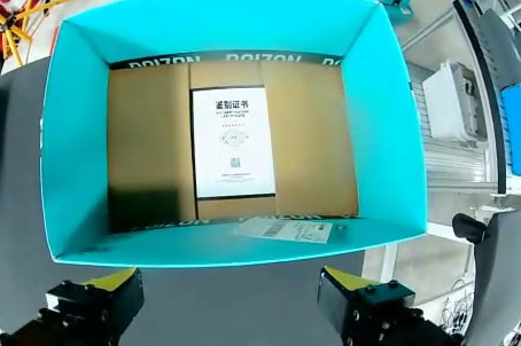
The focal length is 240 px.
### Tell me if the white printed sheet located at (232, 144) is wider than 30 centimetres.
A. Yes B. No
B.

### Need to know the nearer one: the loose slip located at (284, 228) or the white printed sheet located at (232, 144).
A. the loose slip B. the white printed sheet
A.

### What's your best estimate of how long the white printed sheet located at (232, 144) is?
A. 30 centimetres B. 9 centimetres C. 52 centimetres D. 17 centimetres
D.

